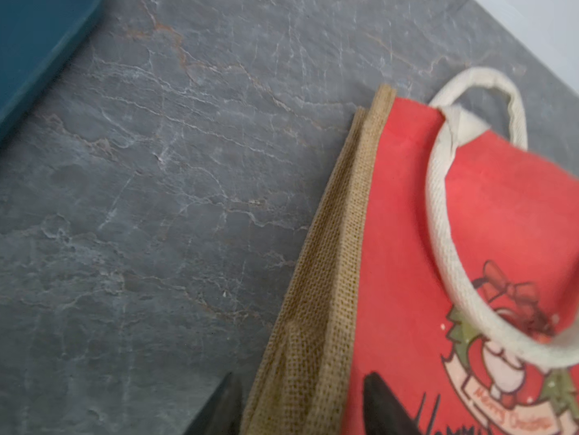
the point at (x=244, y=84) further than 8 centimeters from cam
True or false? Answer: True
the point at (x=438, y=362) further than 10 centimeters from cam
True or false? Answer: True
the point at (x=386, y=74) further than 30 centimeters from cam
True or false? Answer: False
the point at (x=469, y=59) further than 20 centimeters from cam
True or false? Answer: True
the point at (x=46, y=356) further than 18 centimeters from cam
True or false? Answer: False
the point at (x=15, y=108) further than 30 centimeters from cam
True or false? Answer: False
